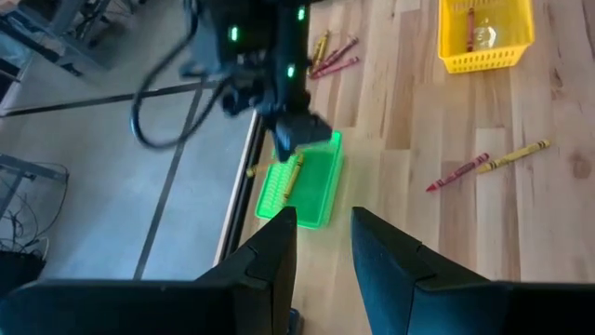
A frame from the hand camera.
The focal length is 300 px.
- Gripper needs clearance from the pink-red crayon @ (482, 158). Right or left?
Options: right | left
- left
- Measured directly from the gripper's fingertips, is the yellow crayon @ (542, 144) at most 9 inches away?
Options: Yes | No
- No
